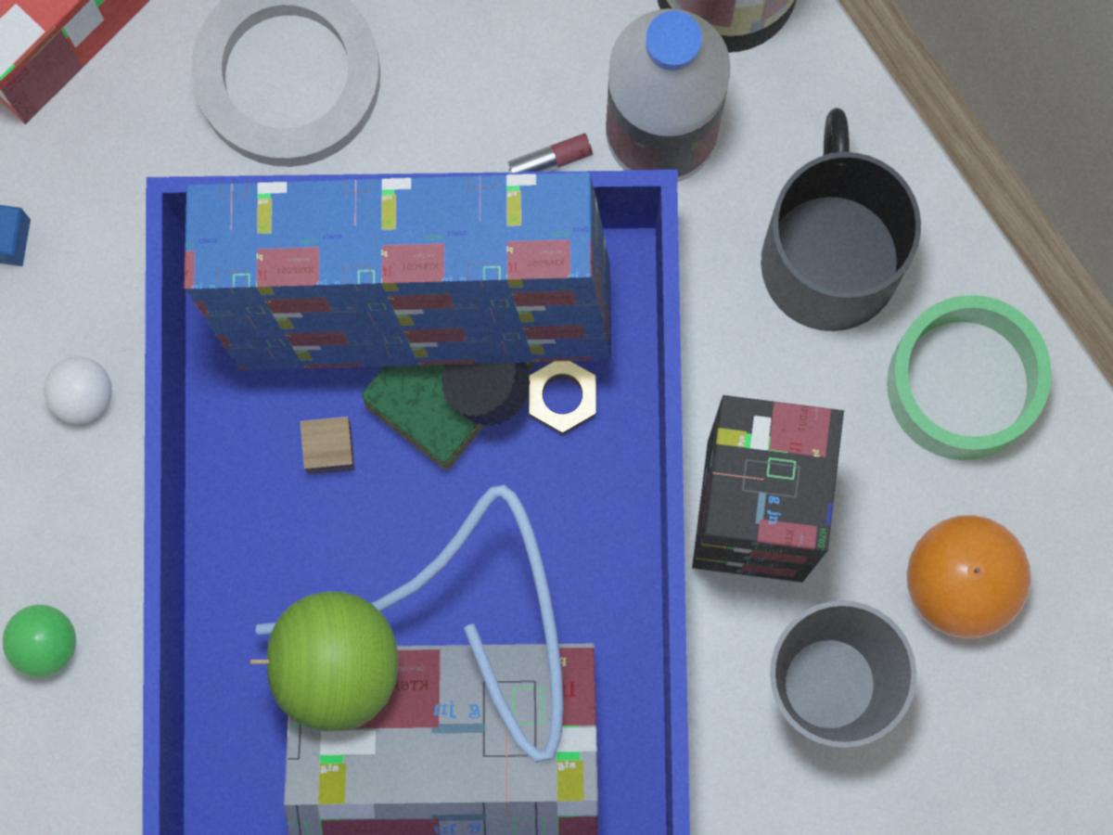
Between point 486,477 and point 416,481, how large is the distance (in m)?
0.041

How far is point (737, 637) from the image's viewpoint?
1.885m

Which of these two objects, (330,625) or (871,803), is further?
(871,803)

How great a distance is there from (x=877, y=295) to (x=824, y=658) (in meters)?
0.221

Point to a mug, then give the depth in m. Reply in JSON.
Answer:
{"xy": [839, 236], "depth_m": 1.916}

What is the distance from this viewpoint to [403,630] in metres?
1.883

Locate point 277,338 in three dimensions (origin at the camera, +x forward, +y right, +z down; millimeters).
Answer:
(1776, -155, -44)

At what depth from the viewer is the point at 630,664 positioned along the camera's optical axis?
73.99 inches

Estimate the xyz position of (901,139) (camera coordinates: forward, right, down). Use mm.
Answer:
(1928, 209, -168)

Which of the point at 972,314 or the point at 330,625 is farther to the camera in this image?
the point at 972,314

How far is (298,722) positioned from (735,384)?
34.1 cm

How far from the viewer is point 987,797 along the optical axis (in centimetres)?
187.1

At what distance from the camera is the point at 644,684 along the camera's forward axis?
1878 mm

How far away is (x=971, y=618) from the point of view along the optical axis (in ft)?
6.002

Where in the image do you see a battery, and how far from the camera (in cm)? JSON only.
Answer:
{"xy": [554, 155], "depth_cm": 191.3}

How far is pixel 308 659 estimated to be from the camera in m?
1.743

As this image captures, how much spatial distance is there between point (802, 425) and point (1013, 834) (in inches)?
12.32

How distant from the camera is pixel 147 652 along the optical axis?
1.764 meters
